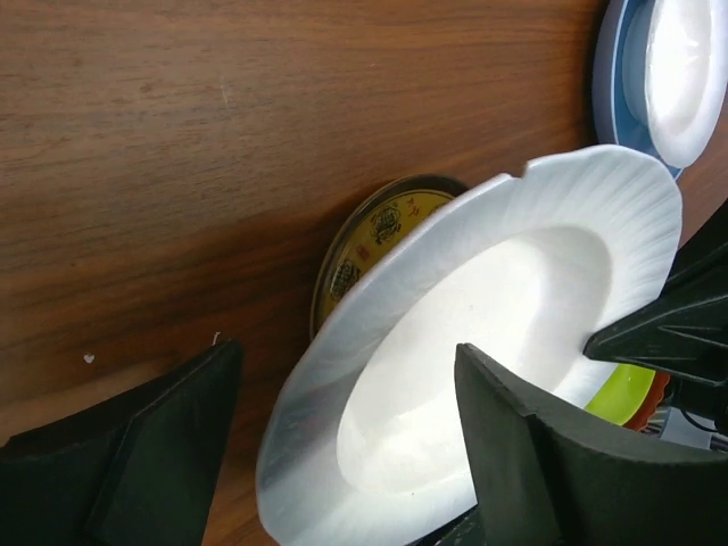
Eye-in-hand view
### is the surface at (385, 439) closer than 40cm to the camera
Yes

